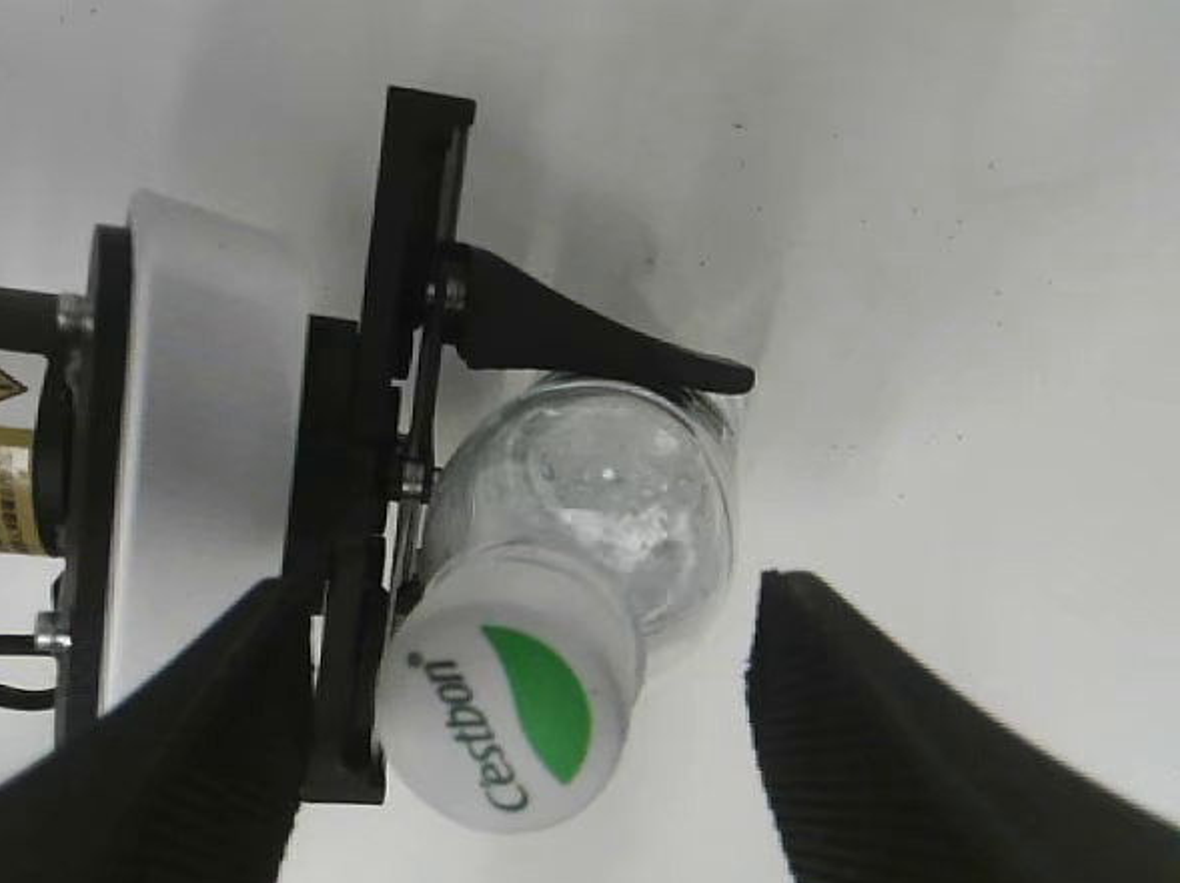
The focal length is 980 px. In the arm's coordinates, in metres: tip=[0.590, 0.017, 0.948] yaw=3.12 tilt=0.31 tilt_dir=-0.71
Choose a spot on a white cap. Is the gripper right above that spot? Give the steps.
White cap: pixel (509, 677)
Spot straight below the gripper: (535, 646)
Offset right in the image ≈ 0.000 m
Offset up in the image ≈ 0.002 m
Image right, in the arm's axes = (cos(yaw), sin(yaw)) = (cos(3.12), sin(3.12)) = (-1.000, 0.022)
Image up, in the arm's axes = (-sin(yaw), cos(yaw)) = (-0.022, -1.000)
Move = offset right · image right + offset up · image up = 0.000 · (-1.000, 0.022) + 0.002 · (-0.022, -1.000) = (0.000, -0.002) m
New position = tip + move = (0.590, 0.017) + (0.000, -0.002) = (0.590, 0.015) m
Length of the move = √(0.000² + (-0.002)²) = 0.002 m
Lined up (within 0.02 m)? 0.002 < 0.02, so yes
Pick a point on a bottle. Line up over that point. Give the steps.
Bottle: pixel (575, 557)
Spot straight below the gripper: (535, 646)
Offset right in the image ≈ 0.005 m
Offset up in the image ≈ 0.010 m
Image right, in the arm's axes = (cos(yaw), sin(yaw)) = (cos(3.12), sin(3.12)) = (-1.000, 0.022)
Image up, in the arm's axes = (-sin(yaw), cos(yaw)) = (-0.022, -1.000)
Move = offset right · image right + offset up · image up = 0.005 · (-1.000, 0.022) + 0.010 · (-0.022, -1.000) = (-0.005, -0.010) m
New position = tip + move = (0.590, 0.017) + (-0.005, -0.010) = (0.585, 0.007) m
Length of the move = √((-0.005)² + (-0.010)²) = 0.011 m
Lined up before moving (within 0.02 m)? 0.011 < 0.02, so yes
